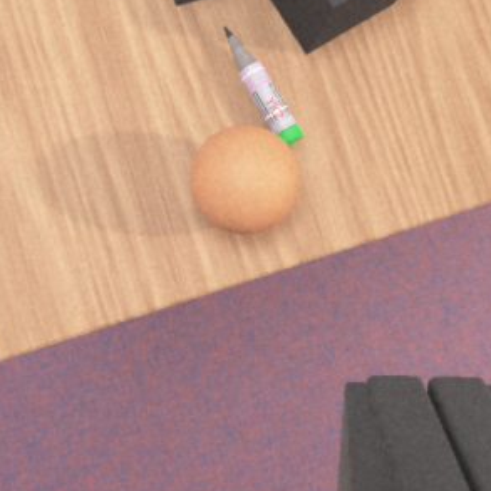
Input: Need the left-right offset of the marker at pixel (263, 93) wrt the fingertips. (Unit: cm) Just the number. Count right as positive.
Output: -2.4
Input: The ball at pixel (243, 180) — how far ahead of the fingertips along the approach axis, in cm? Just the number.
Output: 24.6
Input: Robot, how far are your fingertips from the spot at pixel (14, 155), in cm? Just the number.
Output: 34.5
